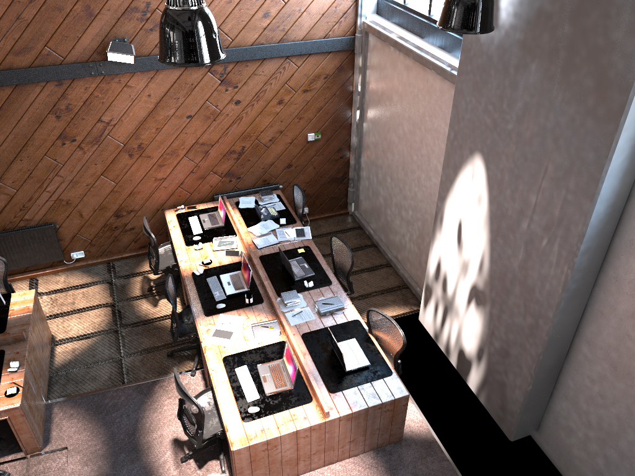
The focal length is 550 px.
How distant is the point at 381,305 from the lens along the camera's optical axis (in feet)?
24.2

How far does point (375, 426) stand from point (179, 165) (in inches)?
176

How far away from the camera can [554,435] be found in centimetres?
539

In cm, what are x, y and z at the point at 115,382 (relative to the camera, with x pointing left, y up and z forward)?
(230, -165, 627)

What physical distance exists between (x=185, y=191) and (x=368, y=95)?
2972 millimetres

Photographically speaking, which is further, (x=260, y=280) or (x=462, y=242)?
(x=260, y=280)

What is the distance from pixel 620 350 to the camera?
14.4ft

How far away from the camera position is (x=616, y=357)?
444 cm

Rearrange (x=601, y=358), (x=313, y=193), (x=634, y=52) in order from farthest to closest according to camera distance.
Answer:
(x=313, y=193)
(x=601, y=358)
(x=634, y=52)

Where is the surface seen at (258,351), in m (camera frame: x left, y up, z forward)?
(0.61, -1.17, 5.68)

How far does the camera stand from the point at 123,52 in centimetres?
640

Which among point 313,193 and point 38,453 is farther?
point 313,193

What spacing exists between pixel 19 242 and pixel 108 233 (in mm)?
1134

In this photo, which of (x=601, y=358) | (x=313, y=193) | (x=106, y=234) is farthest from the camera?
(x=313, y=193)

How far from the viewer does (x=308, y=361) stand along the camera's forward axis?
5579 mm

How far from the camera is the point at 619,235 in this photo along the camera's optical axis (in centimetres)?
417

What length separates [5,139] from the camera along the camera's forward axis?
264 inches

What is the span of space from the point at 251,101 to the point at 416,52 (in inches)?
95.4

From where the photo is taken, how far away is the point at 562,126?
4057 millimetres

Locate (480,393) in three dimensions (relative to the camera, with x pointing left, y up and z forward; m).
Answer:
(-1.75, -1.67, 5.90)

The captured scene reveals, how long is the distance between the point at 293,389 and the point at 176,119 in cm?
401

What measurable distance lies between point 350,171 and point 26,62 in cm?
466

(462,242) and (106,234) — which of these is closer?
(462,242)
